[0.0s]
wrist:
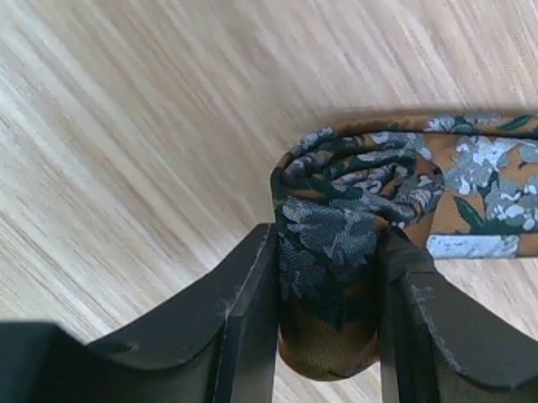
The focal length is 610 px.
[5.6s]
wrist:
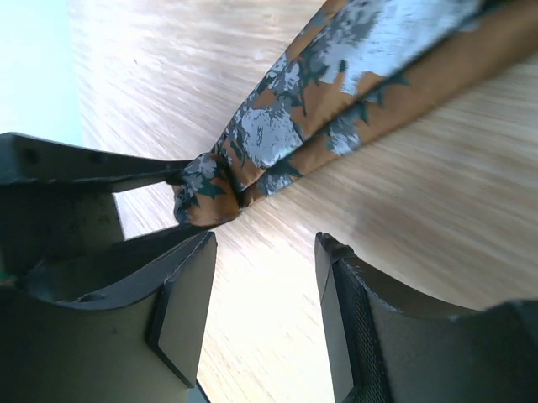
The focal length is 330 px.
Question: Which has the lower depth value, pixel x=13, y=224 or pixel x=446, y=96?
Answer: pixel x=446, y=96

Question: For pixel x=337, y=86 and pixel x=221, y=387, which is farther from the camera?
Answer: pixel x=221, y=387

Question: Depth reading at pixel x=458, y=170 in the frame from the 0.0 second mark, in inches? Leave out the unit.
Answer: 7.0

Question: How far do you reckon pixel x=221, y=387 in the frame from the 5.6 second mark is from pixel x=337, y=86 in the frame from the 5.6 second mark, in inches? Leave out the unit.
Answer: 11.5

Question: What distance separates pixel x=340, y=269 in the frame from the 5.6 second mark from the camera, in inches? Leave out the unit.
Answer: 4.1

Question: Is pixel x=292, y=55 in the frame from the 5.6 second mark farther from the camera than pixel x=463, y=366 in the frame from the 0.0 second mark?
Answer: Yes

